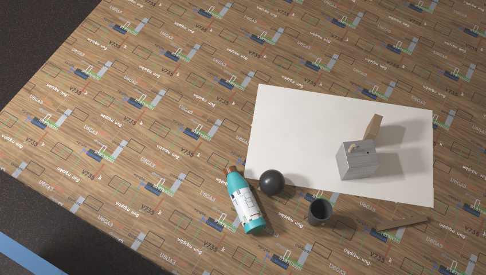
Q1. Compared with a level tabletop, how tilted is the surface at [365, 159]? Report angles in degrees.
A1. roughly 0°

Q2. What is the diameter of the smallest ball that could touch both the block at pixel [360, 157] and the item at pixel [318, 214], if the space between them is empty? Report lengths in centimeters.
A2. roughly 8.7 cm

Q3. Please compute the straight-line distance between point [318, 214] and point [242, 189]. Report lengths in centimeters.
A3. roughly 17.5 cm

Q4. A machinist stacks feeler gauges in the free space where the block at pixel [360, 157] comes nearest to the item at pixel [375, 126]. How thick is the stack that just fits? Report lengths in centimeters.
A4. roughly 1.3 cm

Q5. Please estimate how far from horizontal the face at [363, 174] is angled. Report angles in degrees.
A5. roughly 90°

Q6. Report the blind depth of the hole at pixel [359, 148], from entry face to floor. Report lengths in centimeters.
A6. roughly 0.3 cm

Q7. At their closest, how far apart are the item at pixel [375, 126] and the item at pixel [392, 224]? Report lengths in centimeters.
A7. roughly 17.4 cm

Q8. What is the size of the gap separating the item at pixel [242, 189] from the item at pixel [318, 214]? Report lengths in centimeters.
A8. roughly 8.7 cm

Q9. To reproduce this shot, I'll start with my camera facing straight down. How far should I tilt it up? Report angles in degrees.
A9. roughly 26°

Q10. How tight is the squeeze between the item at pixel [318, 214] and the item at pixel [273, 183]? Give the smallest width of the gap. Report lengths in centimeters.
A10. roughly 6.8 cm

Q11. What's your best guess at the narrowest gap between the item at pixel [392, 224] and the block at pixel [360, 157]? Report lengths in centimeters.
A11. roughly 10.7 cm

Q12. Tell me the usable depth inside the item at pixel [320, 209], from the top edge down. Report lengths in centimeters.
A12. roughly 6.8 cm

